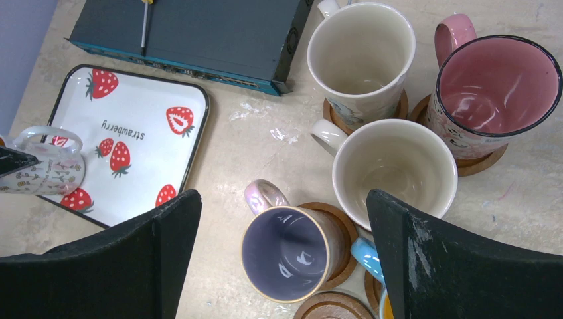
**How far forward must the end effector still travel before its fingertips draw level with the cream mug at x=362, y=43, in centimeters?**
20.0 cm.

**How far forward must the end effector still travel before its fingertips draw level with the coaster at x=342, y=272, in centimeters?**
3.5 cm.

**How far forward must the end effector still travel before its fingertips draw level with the purple-lined mug at x=294, y=248, in centimeters?**
6.5 cm.

**State the lateral offset of the coaster at x=342, y=272 with respect to the gripper tips. Use centimeters.**
Approximately 7.0 cm to the right.

**State the lateral offset of the cream mug at x=362, y=43 with respect to the gripper tips. Use centimeters.**
It comes to 8.0 cm to the right.

**Am I to the right of the purple-lined mug at x=294, y=248, meaning I should slide left? (yes/no)**
no

